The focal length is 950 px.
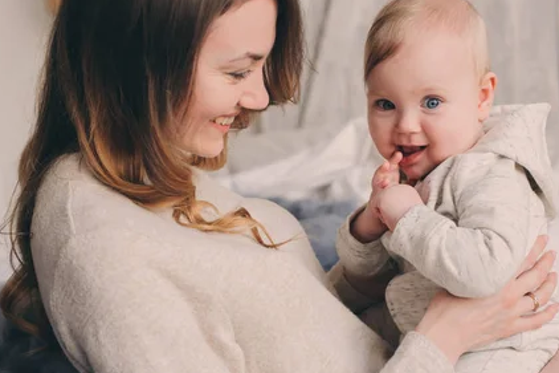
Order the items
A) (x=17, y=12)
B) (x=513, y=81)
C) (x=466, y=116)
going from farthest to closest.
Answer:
(x=17, y=12) > (x=513, y=81) > (x=466, y=116)

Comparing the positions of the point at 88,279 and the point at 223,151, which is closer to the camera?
the point at 88,279

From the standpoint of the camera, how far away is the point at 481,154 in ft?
4.28

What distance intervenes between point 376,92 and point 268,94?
0.16 meters

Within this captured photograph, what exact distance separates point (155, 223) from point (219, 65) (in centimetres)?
23

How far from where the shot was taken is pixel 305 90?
3.50 m

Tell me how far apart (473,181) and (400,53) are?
0.69 ft

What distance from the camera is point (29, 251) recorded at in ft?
4.62

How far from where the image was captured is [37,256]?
1250 mm

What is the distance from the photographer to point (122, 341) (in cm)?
112

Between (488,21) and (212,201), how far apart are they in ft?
6.21

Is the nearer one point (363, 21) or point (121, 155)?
point (121, 155)

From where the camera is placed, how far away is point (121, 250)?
1.15m

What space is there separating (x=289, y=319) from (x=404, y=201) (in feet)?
0.73

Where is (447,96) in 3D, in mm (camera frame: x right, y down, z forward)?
(236, -127, 1339)

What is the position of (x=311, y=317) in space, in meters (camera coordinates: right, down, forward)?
(0.04, 0.18, 1.29)

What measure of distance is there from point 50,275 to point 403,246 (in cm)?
45

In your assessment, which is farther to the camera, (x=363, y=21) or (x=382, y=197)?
(x=363, y=21)

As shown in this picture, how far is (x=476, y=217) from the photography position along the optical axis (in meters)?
1.22

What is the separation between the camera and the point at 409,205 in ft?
4.21

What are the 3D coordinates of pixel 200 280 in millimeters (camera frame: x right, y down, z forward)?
(-98, 117, 1186)

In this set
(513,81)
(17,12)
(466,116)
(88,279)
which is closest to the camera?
(88,279)

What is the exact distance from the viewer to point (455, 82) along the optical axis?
1.34 meters
